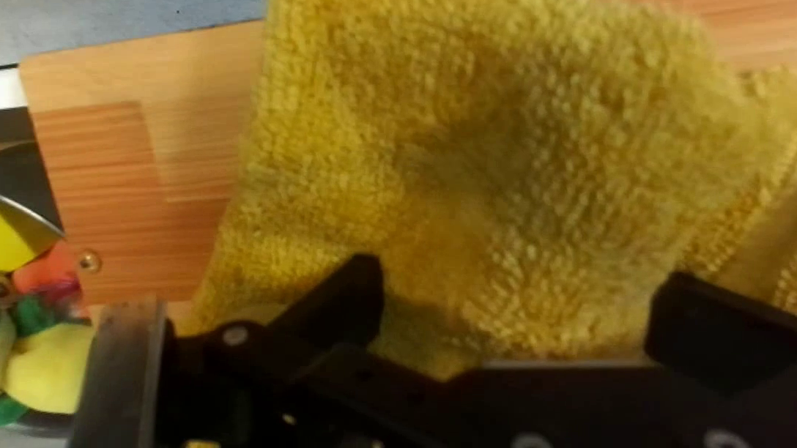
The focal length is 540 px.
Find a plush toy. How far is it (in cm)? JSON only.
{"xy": [52, 368], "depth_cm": 21.6}
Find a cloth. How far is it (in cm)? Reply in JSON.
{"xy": [458, 162], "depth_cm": 12.1}
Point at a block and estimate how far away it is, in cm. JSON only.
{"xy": [0, 237], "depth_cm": 24.6}
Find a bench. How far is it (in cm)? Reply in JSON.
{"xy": [113, 192], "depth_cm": 15.8}
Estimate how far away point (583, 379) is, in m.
0.08
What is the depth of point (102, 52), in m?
0.15
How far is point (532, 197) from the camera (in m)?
0.11
